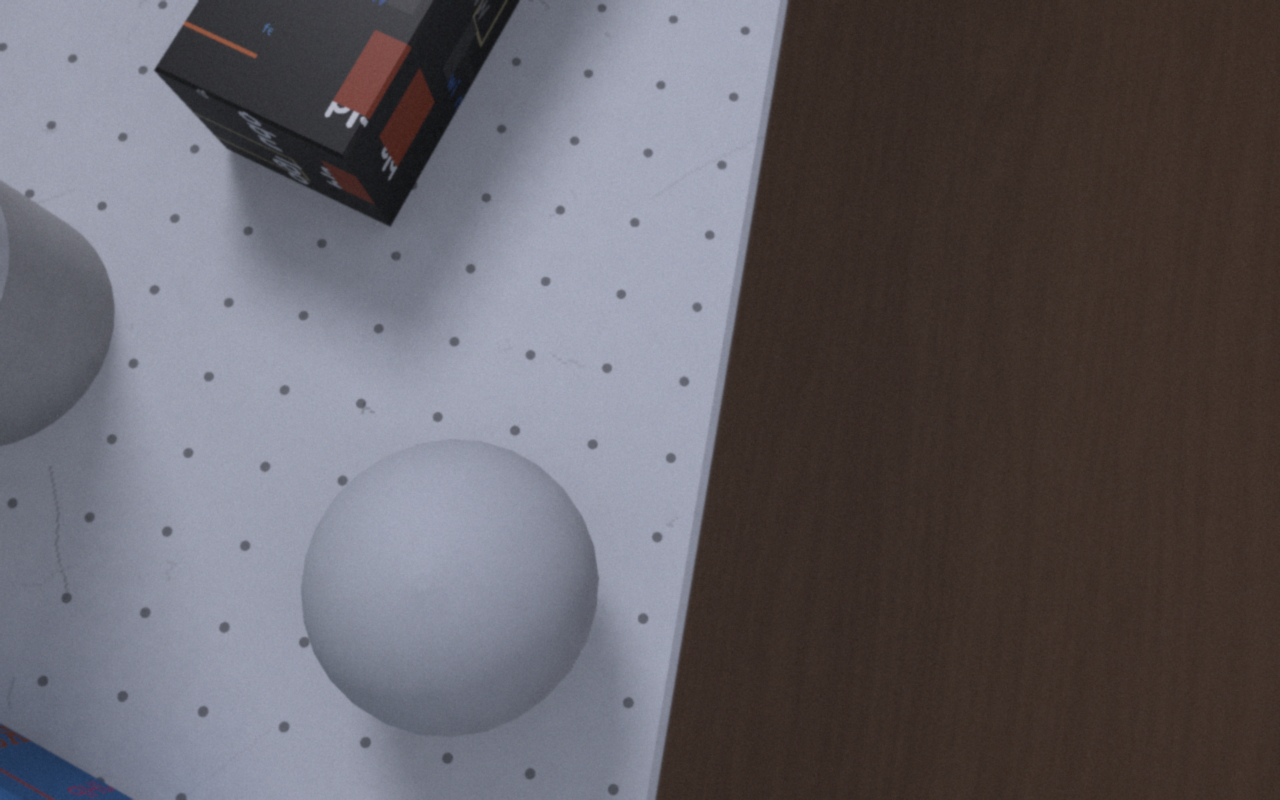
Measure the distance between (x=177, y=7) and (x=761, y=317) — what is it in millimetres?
943

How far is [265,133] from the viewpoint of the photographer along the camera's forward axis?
0.212 m

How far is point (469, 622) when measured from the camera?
16.8cm

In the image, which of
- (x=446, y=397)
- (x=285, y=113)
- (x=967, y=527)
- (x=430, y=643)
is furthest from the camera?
(x=967, y=527)

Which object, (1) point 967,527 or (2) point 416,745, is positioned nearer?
(2) point 416,745

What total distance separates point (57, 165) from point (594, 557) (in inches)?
6.61

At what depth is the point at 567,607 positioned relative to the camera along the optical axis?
17.9cm

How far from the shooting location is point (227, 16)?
0.683ft

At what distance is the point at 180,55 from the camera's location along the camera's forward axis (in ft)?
0.678

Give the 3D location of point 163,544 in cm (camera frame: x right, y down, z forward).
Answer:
(-10.8, 3.3, 22.5)

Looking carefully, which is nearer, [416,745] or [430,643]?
[430,643]

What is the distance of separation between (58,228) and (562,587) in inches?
5.68

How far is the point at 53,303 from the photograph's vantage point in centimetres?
21.1

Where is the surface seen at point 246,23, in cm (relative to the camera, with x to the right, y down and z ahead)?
(-8.2, -7.9, 20.8)

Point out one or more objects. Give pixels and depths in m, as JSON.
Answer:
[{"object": "ball", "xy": [449, 588], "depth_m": 0.167}]

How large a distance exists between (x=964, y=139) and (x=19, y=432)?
3.795ft

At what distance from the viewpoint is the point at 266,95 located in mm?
205

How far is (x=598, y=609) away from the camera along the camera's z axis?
22.2 cm
